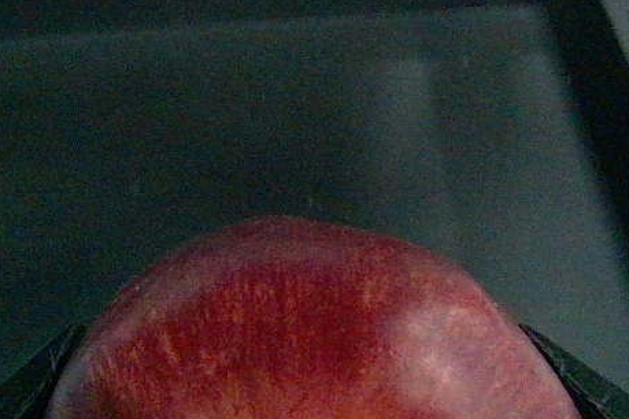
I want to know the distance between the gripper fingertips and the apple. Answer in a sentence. The fingertips are 4.4 centimetres from the apple.
